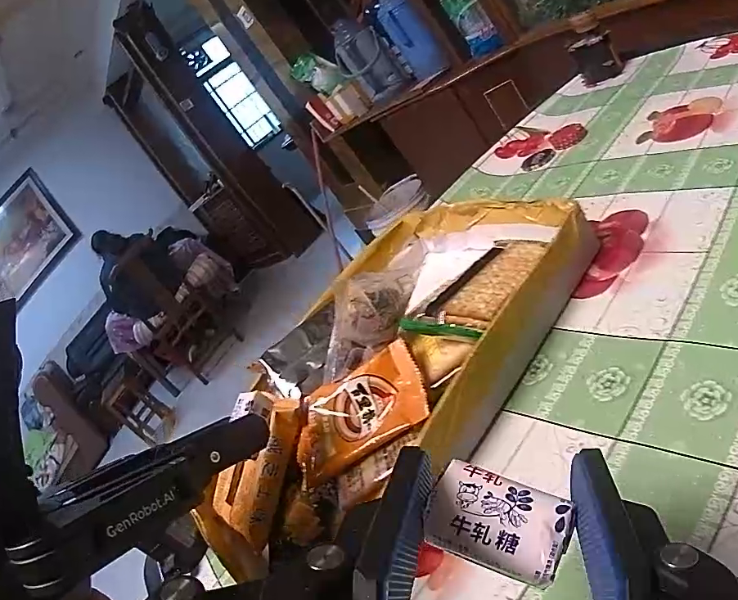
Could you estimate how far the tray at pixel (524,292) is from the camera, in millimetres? 255 mm.
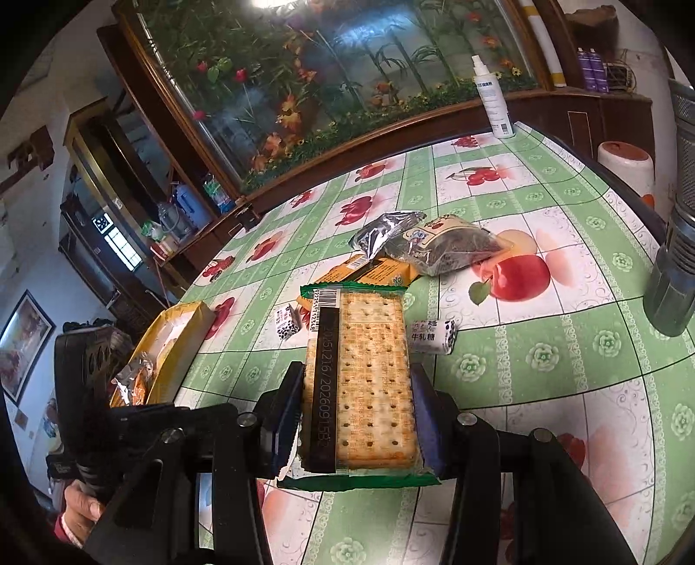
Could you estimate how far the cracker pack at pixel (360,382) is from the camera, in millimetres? 107 mm.
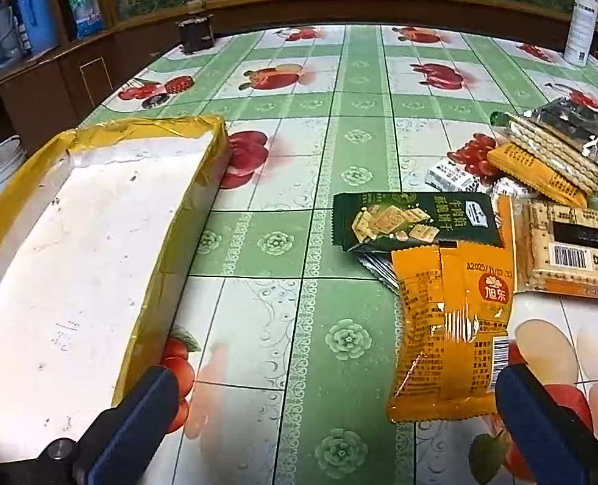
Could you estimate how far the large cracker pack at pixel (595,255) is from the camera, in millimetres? 157 mm.
